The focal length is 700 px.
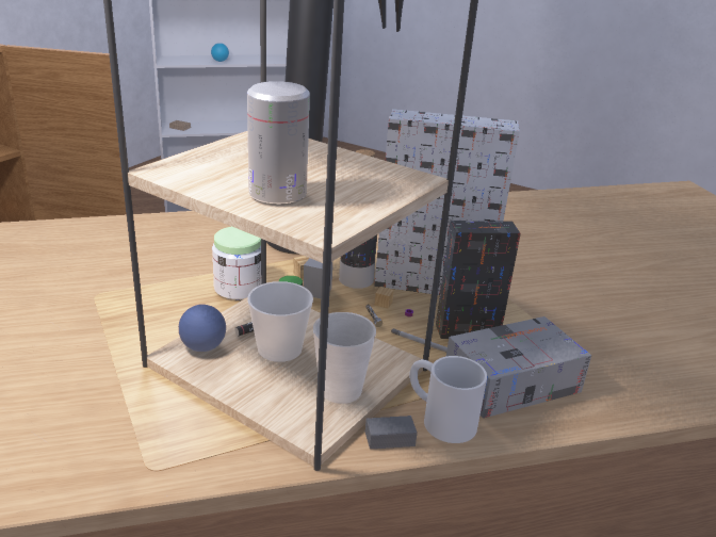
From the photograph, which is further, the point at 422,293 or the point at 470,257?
the point at 422,293

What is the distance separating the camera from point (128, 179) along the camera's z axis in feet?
2.74

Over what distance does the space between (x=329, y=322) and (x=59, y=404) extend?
36.7 cm

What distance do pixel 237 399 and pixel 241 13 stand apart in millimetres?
2091

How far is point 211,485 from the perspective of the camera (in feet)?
2.61

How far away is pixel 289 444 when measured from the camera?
0.84 metres

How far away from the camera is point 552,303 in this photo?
3.937ft

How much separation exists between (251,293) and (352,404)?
20.7 cm

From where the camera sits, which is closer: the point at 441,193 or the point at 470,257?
the point at 441,193

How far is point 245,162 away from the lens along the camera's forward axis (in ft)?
2.90

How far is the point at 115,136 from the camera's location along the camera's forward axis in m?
1.67

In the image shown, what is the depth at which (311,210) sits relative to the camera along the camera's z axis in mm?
768

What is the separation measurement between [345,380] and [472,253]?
27.3 cm

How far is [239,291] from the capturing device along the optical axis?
3.694 ft

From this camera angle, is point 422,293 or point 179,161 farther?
point 422,293

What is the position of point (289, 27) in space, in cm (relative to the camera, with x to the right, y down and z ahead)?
(-11.4, -40.1, 116.5)

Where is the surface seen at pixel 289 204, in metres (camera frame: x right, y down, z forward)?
(-0.076, -0.071, 0.776)
